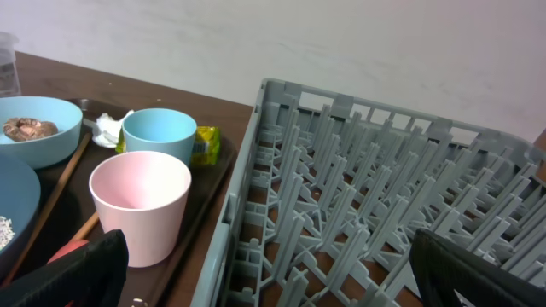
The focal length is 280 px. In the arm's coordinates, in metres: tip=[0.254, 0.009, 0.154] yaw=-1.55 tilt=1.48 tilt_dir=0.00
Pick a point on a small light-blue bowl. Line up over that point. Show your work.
Small light-blue bowl: at (40, 153)
Spot straight below the gripper: below the image
Offset right in the image: about -0.241 m
Offset up in the image: about 0.199 m
Image right, in the arm's axes = (cos(yaw), sin(yaw)) = (cos(-1.55), sin(-1.55)) = (0.021, -1.000)
Image up, in the arm's axes = (-sin(yaw), cos(yaw)) = (1.000, 0.021)
Move = offset right * image right + offset up * image up = -0.241 * (0.021, -1.000) + 0.199 * (1.000, 0.021) = (0.194, 0.245) m
Target = tip + move = (0.254, 0.009) + (0.194, 0.245) = (0.448, 0.254) m
Length of the move = sqrt(0.194^2 + 0.245^2) = 0.313 m
Lined up to begin with (within 0.02 m)? 0.313 >= 0.02, so no
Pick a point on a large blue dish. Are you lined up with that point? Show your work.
Large blue dish: at (20, 183)
Spot straight below the gripper: below the image
Offset right in the image: about -0.215 m
Offset up in the image: about 0.140 m
Image right, in the arm's axes = (cos(yaw), sin(yaw)) = (cos(-1.55), sin(-1.55)) = (0.021, -1.000)
Image up, in the arm's axes = (-sin(yaw), cos(yaw)) = (1.000, 0.021)
Move = offset right * image right + offset up * image up = -0.215 * (0.021, -1.000) + 0.140 * (1.000, 0.021) = (0.135, 0.218) m
Target = tip + move = (0.254, 0.009) + (0.135, 0.218) = (0.389, 0.227) m
Length of the move = sqrt(0.135^2 + 0.218^2) = 0.256 m
Lined up (within 0.02 m)? 0.256 >= 0.02, so no
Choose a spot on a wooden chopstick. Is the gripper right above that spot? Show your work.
Wooden chopstick: at (63, 180)
Spot straight below the gripper: below the image
Offset right in the image: about -0.211 m
Offset up in the image: about 0.185 m
Image right, in the arm's axes = (cos(yaw), sin(yaw)) = (cos(-1.55), sin(-1.55)) = (0.021, -1.000)
Image up, in the arm's axes = (-sin(yaw), cos(yaw)) = (1.000, 0.021)
Move = offset right * image right + offset up * image up = -0.211 * (0.021, -1.000) + 0.185 * (1.000, 0.021) = (0.181, 0.215) m
Target = tip + move = (0.254, 0.009) + (0.181, 0.215) = (0.435, 0.224) m
Length of the move = sqrt(0.181^2 + 0.215^2) = 0.281 m
Lined up (within 0.02 m)? 0.281 >= 0.02, so no
